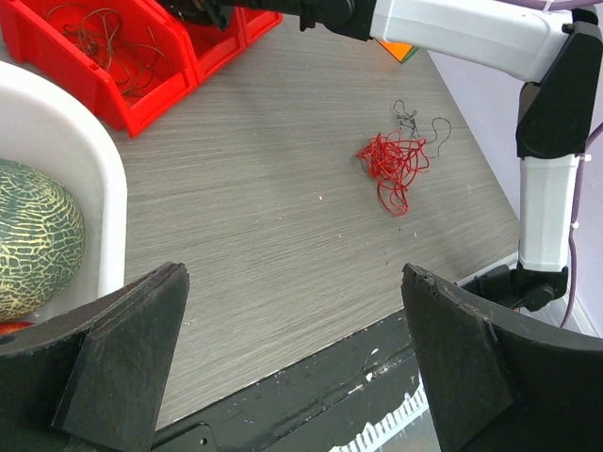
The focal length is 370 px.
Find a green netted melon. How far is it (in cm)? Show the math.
Location: (42, 231)
Endpoints: (42, 173), (42, 305)
Size in pixels = 305 - 173 = 132 px
Actual size ~ 9.6 cm
Depth = focal length * actual size / size in pixels = 370 * 9.6 / 132 = 26.9 cm
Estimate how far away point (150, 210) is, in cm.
40.3
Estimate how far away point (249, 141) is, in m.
0.509
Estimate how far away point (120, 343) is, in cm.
9.3
